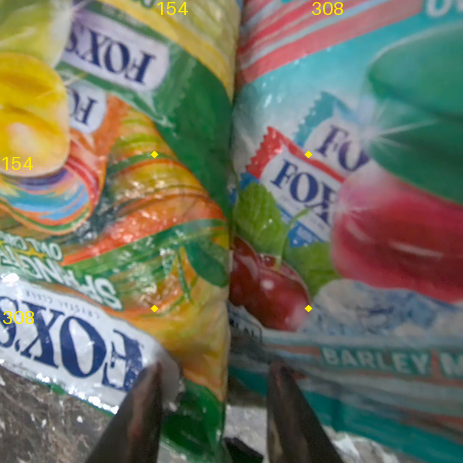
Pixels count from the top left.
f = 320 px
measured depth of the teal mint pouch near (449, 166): 0.06 m
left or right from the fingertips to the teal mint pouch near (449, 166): right
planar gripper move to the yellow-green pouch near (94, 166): 0.03 m to the left and 0.06 m up
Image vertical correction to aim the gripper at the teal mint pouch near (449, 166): up
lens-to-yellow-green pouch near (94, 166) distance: 0.07 m
